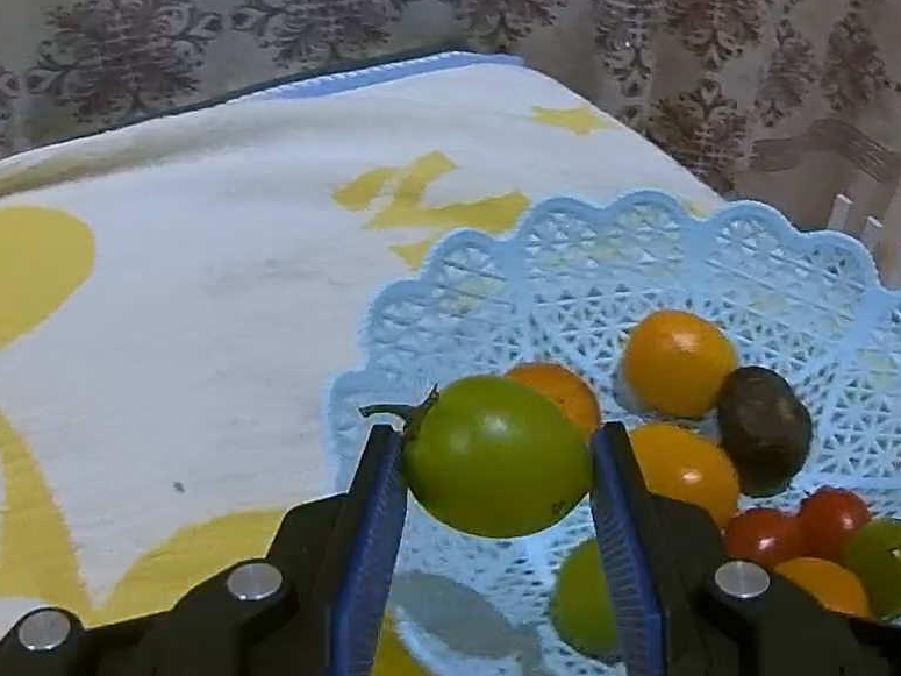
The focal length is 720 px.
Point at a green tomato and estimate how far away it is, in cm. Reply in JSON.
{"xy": [494, 457], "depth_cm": 11.0}
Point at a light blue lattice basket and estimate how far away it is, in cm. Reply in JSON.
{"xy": [876, 363], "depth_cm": 24.1}
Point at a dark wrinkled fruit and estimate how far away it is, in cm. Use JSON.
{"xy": [766, 431], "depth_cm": 21.8}
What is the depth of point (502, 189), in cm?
35.7
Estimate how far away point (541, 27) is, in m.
0.608
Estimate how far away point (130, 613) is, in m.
0.189
